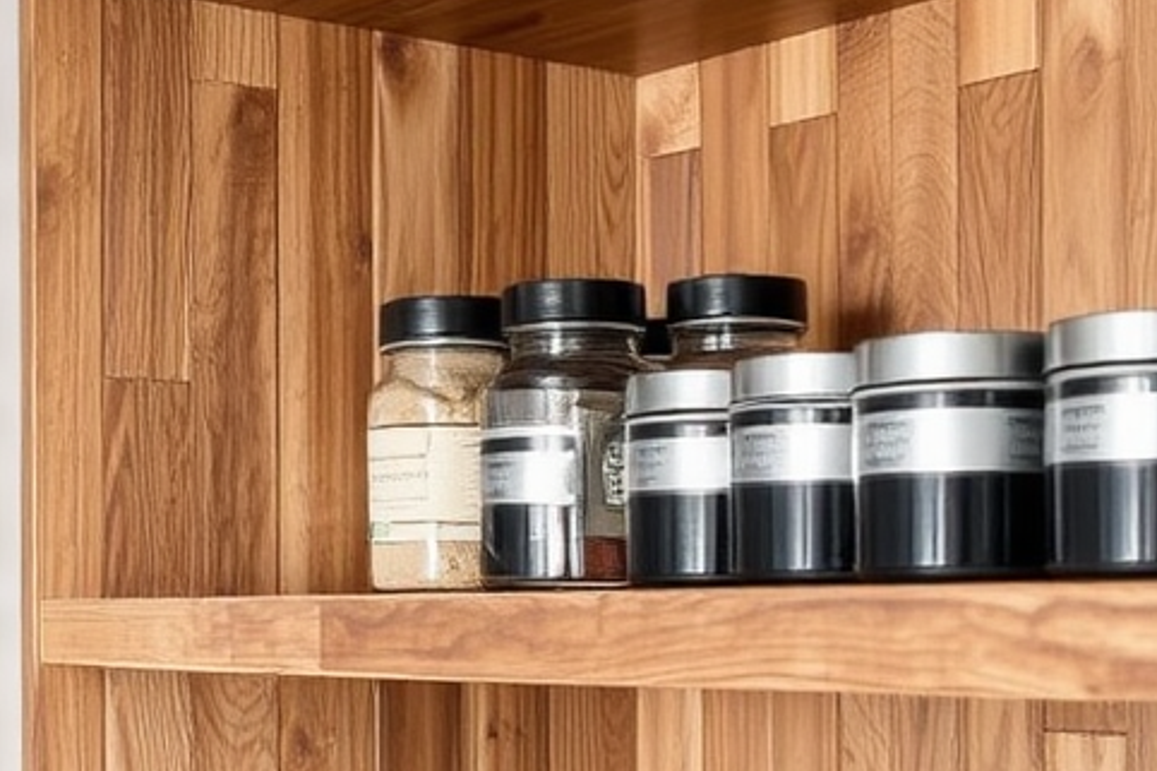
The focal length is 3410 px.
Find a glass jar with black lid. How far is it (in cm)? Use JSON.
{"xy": [558, 433], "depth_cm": 116.4}
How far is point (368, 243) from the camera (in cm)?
138.5
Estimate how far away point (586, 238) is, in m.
1.440
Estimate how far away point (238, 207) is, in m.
1.352
